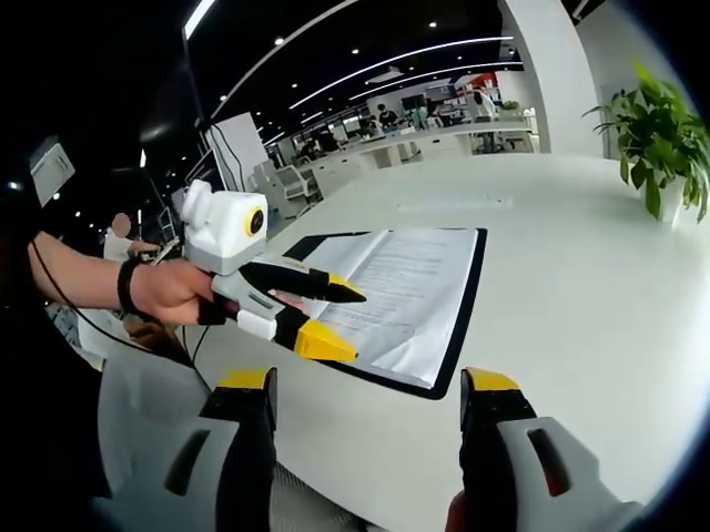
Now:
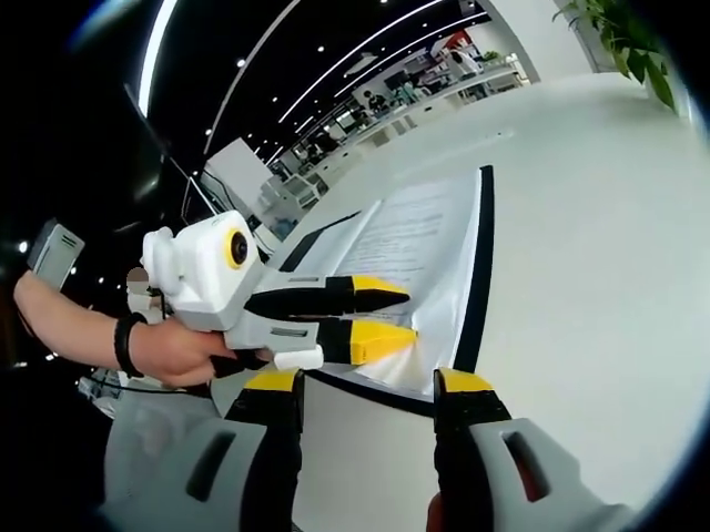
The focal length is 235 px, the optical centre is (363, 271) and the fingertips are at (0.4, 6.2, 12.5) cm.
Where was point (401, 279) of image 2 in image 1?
[403, 301]
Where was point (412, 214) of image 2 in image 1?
[416, 252]
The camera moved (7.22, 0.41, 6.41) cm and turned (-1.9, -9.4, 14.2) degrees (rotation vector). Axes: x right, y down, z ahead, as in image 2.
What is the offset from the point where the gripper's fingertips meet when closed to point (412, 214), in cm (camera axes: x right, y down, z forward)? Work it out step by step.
Same point in image 1: (416, 252)
Lens distortion: small
Corrected for the turn = (416, 252) rotated by (1.9, 9.4, -14.2) degrees = (451, 225)
Disparity in x = 451 - 412 = 39 px
Pixels from centre = 451 - 363 = 88 px
Depth = (focal length * move right - pixels from centre * move ahead) / disparity = (235 * 7.22 - 88 * 6.41) / 39 = (1696.7 - 564.08) / 39 = 1132.62 / 39 = 29.0 cm
Right of the camera: about 6.2 cm
Down from the camera: about -7.2 cm
Offset = (right, down, depth) - fingertips = (6.2, -7.2, 29.0) - (0.4, 6.2, 12.5) = (5.8, -13.4, 16.5) cm
If I closed now, would that point be between the fingertips? no
